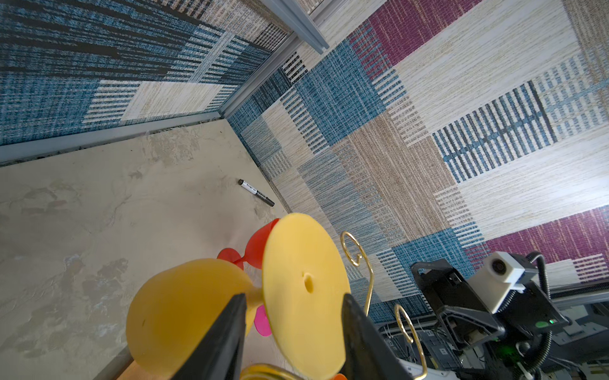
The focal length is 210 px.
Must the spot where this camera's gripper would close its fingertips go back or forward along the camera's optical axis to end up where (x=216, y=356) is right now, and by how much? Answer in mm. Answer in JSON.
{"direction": "back", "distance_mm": 35}

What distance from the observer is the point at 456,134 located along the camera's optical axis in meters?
0.57

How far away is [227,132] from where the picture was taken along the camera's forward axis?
69.8cm

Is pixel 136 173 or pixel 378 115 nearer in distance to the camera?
pixel 136 173

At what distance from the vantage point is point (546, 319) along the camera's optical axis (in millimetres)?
323

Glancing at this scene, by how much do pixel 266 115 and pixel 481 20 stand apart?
590 millimetres

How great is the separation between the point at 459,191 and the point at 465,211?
0.209 feet

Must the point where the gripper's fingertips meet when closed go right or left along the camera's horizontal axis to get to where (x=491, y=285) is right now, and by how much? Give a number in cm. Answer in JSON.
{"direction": "right", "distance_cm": 30.2}

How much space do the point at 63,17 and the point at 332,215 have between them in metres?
0.74

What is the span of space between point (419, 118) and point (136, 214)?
697 mm

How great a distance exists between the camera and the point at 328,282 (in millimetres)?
129

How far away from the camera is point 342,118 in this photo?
0.66 metres

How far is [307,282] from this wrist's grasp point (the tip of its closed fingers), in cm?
2.7

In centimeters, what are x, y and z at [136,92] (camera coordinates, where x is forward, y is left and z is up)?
(40.5, 29.4, 16.2)

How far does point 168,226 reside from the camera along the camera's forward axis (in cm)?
41.8

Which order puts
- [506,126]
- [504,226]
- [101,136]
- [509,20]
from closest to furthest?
[101,136] < [509,20] < [506,126] < [504,226]

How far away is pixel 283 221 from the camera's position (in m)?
0.12

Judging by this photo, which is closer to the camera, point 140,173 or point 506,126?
point 140,173

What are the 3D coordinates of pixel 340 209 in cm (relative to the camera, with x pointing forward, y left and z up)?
(76.7, -17.3, -8.8)

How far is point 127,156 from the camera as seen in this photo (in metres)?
0.41

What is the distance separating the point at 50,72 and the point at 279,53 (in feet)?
1.66

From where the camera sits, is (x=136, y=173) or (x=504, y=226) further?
(x=504, y=226)

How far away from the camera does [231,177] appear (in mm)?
623

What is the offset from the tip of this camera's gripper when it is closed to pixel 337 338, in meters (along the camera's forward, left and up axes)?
(0.020, -0.025, -0.026)

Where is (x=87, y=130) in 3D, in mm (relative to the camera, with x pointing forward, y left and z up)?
(397, 381, 93)

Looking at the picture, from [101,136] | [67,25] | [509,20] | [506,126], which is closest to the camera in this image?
[67,25]

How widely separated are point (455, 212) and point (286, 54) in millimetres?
676
